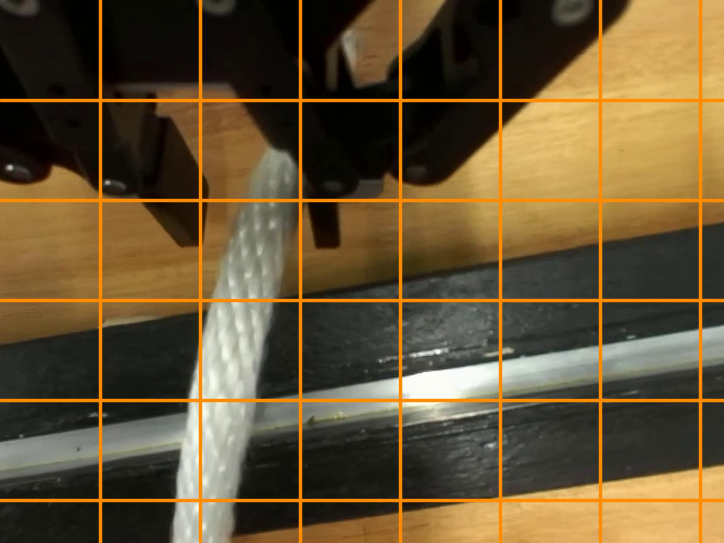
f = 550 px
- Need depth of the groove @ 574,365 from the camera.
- Maybe 0.158 metres.
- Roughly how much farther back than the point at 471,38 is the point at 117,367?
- by 0.073 metres
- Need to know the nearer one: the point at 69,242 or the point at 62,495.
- That's the point at 62,495.
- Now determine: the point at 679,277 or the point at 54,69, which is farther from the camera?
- The point at 679,277, by depth.
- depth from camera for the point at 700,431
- 0.158 metres or so.
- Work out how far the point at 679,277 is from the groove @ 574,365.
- They're about 0.037 metres apart.
